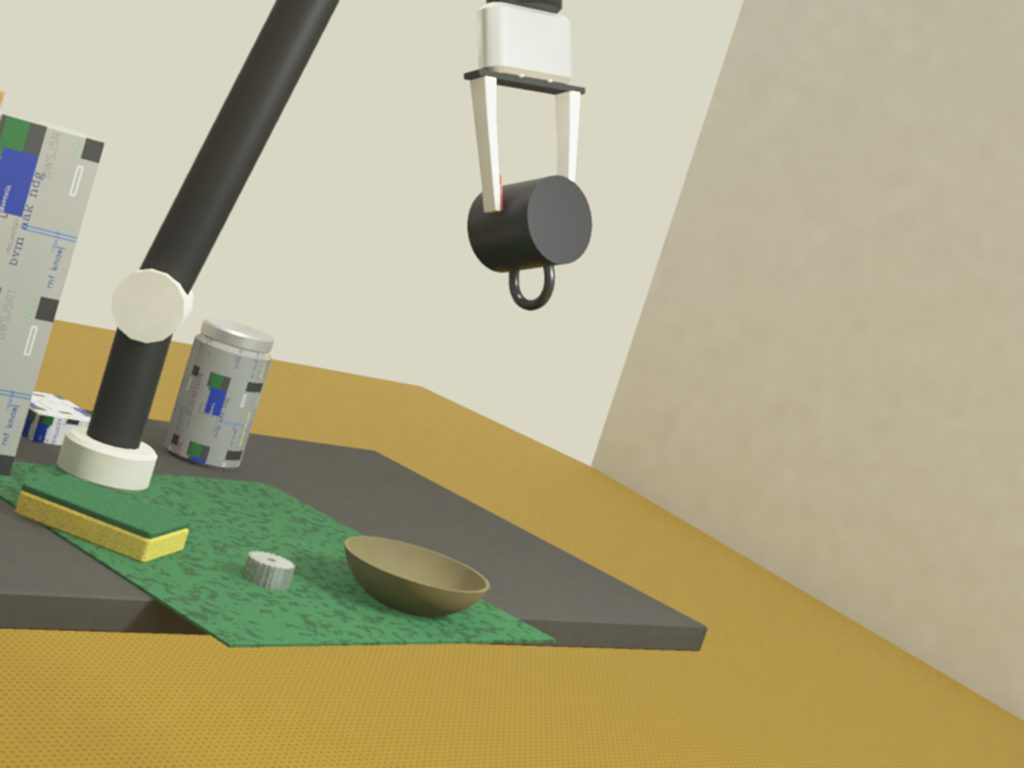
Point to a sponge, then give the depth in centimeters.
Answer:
(102,517), 129.6 centimeters

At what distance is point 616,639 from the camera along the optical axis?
1606 mm

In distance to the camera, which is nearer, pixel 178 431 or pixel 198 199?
pixel 198 199

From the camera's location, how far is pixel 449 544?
169.6cm

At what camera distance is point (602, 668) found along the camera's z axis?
403.4 centimetres

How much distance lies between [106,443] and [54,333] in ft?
15.95

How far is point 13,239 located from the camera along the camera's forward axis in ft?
4.47

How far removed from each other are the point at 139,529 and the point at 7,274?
24.5 cm

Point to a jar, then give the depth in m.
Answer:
(219,395), 1.670 m

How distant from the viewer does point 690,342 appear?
263.24 inches

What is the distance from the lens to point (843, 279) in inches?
236.03

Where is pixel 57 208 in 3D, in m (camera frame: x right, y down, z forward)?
(-0.366, -0.141, 1.376)

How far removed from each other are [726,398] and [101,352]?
7.546 feet

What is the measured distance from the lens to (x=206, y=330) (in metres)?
1.68

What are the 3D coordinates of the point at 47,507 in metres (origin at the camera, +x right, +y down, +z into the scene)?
(-0.355, 0.094, 1.306)

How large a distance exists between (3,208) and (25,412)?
17.3 centimetres

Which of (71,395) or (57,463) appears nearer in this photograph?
(57,463)

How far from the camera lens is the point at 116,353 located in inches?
58.17
